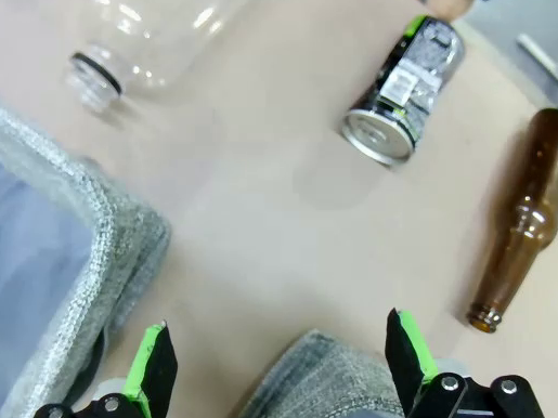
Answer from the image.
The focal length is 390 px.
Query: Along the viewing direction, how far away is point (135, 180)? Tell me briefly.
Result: Point (135, 180) is at a depth of 0.196 m.
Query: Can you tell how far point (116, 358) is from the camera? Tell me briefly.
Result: In camera coordinates, point (116, 358) has a depth of 0.178 m.
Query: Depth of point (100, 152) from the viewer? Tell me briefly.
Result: The range from the camera to point (100, 152) is 0.200 m.
